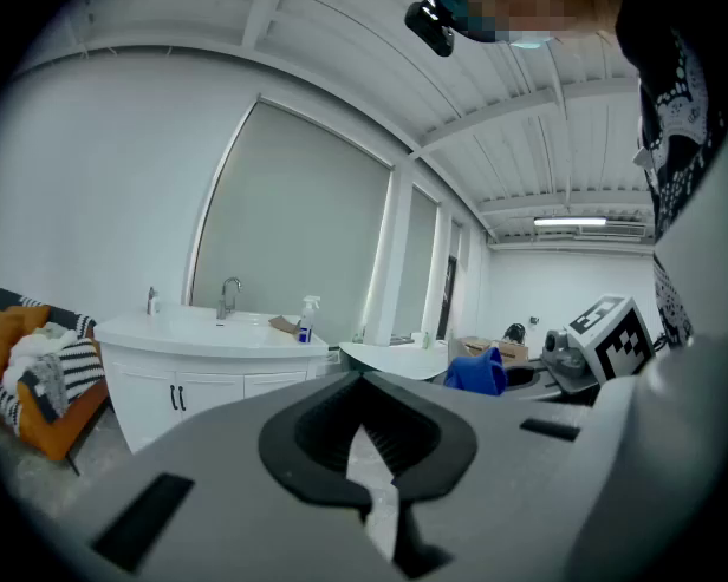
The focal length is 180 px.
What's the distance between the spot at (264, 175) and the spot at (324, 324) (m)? 1.37 metres or so.
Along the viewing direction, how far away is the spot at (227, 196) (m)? Somewhere near 1.01 metres.
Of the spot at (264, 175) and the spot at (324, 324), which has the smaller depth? The spot at (264, 175), by the look of it.
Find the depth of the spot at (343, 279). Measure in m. That's 1.71 metres.
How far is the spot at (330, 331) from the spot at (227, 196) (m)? Roughly 1.42 metres.
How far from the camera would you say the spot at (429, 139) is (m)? Depth: 1.60 metres.
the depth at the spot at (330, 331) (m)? Its depth is about 1.67 metres.
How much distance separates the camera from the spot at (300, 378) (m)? Estimated at 0.82 metres.
